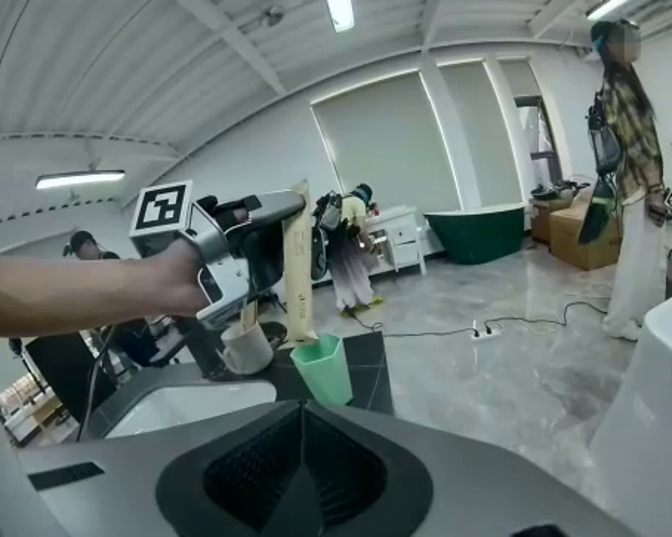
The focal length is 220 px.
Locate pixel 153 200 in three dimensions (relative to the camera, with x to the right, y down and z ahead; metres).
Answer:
(-0.183, -0.074, 0.182)

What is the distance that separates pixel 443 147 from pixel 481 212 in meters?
1.142

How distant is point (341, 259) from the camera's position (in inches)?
77.76

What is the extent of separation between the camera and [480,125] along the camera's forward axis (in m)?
2.628

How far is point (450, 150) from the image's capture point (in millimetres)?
2775

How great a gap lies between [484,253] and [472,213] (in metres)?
0.500

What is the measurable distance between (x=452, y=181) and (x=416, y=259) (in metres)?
1.333

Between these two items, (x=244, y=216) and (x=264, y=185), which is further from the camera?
(x=264, y=185)

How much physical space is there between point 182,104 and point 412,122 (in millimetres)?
2890

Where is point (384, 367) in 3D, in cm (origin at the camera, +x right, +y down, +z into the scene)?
(8.0, 15.7, 33.8)

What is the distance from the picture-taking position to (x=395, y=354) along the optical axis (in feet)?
4.846

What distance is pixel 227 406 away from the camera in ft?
1.160

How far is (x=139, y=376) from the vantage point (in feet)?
1.732

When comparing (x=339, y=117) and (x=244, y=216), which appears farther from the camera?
(x=339, y=117)

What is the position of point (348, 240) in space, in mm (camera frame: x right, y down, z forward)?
(107, -237, 1887)

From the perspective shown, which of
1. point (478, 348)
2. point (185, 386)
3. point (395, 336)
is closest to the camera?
point (185, 386)

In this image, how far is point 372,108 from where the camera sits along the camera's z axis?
2.753 meters

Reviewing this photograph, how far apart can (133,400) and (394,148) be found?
3459 millimetres

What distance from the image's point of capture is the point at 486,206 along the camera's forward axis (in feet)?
9.616

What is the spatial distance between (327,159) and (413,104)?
141.6 cm

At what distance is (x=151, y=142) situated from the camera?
2.315 meters

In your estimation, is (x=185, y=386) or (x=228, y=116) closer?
(x=185, y=386)

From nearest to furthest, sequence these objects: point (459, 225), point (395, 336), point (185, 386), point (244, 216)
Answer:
point (244, 216)
point (185, 386)
point (395, 336)
point (459, 225)
